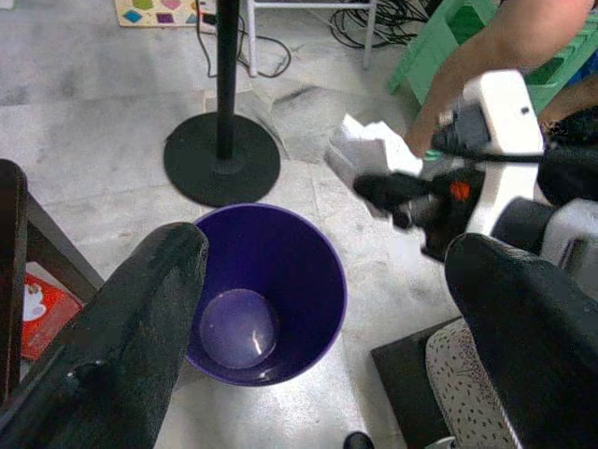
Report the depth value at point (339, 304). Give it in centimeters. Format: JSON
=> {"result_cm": 58.1}
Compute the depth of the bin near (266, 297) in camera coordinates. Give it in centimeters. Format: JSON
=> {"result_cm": 82.1}
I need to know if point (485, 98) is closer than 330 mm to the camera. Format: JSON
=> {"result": true}
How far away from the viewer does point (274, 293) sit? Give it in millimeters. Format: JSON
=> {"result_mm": 798}
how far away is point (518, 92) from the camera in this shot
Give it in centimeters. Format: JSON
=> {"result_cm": 19.6}
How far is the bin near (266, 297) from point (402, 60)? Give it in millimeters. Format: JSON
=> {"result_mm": 820}
